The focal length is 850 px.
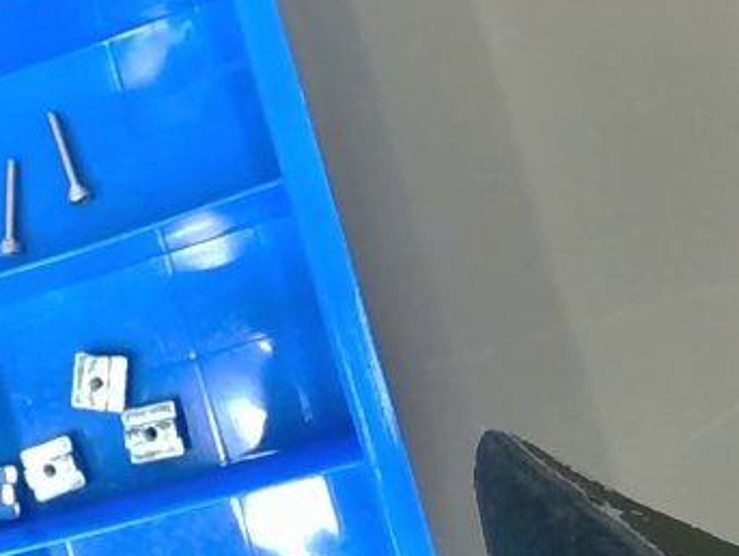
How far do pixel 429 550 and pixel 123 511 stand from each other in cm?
10.5

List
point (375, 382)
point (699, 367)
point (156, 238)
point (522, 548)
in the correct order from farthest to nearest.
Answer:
1. point (699, 367)
2. point (156, 238)
3. point (375, 382)
4. point (522, 548)

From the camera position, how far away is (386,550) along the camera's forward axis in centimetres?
29.0

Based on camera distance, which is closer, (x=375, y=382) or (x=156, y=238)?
(x=375, y=382)

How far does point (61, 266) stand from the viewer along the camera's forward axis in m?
0.256

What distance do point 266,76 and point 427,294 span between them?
108mm

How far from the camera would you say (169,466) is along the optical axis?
0.966 ft

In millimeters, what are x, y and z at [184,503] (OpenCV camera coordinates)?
(-56, 68, 246)

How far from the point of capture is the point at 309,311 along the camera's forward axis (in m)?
0.295

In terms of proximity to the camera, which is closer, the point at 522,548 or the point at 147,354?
the point at 522,548

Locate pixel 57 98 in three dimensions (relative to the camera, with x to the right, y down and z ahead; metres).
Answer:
(-0.115, -0.067, 0.303)

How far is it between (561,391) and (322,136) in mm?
119

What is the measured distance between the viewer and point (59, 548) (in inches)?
11.66

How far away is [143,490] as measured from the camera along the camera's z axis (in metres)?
0.289

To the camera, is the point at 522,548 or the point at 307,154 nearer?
the point at 522,548

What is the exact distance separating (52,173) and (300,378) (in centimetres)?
11.9

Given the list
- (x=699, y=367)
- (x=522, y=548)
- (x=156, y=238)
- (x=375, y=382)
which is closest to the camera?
(x=522, y=548)

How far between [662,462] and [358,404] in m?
0.129

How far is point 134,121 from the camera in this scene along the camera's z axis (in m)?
0.301

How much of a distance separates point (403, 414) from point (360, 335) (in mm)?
89

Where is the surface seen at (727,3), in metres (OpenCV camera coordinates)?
(0.114, -0.088, 0.297)

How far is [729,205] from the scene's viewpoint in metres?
0.294

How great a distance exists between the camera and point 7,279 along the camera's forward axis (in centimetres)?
25.0
